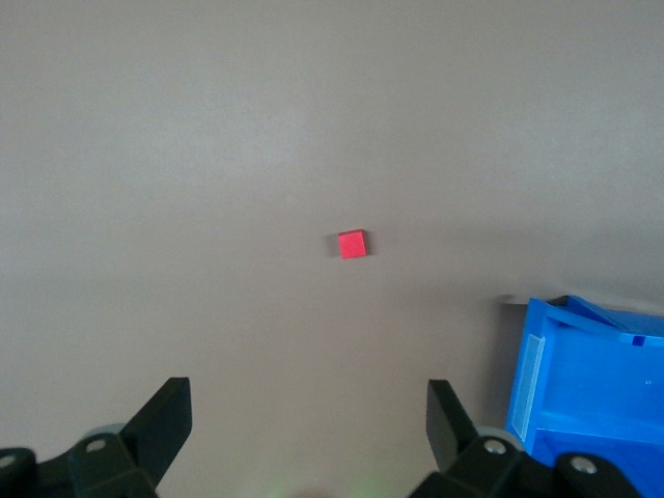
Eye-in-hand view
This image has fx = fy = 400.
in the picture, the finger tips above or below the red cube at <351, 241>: Below
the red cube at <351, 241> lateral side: Right
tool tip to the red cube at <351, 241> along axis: 43.2 cm
